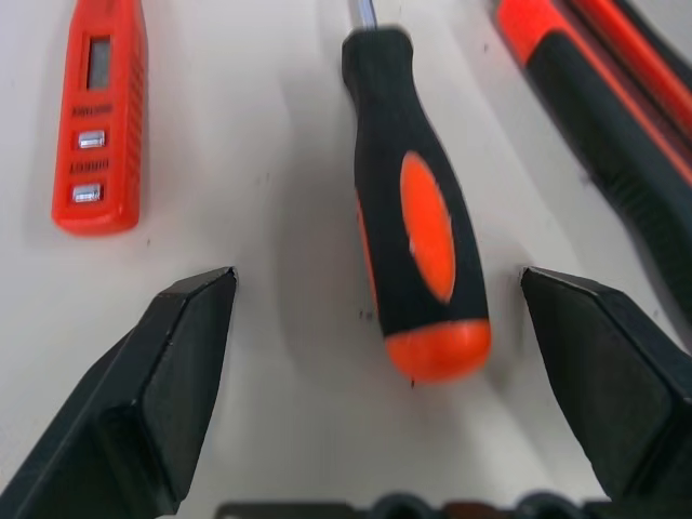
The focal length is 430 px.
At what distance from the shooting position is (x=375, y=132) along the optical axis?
3.77 inches

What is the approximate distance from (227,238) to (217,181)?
16mm

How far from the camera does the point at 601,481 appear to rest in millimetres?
72

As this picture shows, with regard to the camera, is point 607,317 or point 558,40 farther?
point 558,40

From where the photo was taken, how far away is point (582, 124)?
0.362 ft

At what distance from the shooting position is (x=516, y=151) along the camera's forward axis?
0.12 meters

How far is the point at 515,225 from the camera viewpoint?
10.9 centimetres

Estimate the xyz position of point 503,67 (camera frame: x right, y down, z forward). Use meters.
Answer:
(0.046, -0.057, 0.125)

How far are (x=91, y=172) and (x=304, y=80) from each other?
0.06 meters

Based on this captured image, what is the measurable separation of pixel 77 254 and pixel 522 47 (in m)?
0.13

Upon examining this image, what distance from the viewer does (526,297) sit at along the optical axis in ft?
0.33

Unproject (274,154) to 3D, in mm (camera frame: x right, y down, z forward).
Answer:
(-19, -28, 113)

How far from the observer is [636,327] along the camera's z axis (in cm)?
6.7

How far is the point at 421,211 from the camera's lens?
0.281 ft

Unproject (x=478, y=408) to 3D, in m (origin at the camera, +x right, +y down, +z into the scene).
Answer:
(0.029, 0.032, 0.092)

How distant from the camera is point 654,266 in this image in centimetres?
10.5

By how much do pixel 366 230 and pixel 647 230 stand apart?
0.07 m

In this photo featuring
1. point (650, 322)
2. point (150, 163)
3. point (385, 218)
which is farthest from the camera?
point (150, 163)

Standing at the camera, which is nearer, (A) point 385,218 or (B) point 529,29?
(A) point 385,218

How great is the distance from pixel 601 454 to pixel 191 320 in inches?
2.88

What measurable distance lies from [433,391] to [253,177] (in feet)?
0.22

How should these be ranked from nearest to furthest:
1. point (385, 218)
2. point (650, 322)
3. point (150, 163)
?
point (650, 322) → point (385, 218) → point (150, 163)

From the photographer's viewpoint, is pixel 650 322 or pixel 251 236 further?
pixel 251 236
